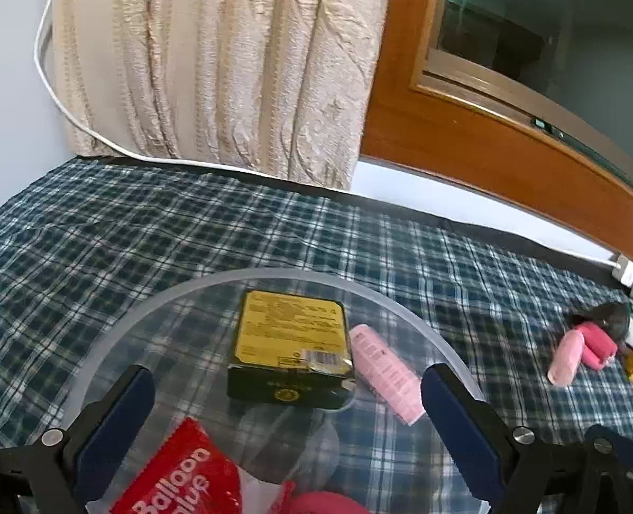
Depth estimate for the surface at (44, 242), please. Measure in centimeters.
It's 24 centimetres away.

For this photo, is the surface at (551, 117) or the surface at (385, 426) closer to the camera?
The surface at (385, 426).

Can you tell how far the surface at (46, 138) is from the camera, in centimeters?
About 34 centimetres from the camera.

Looking at this photo, is the surface at (544, 256) farther from the camera than the surface at (170, 236)?
yes

Let me check the distance from the surface at (544, 256) to the surface at (60, 151). Measure in centimeters.
roughly 77 centimetres

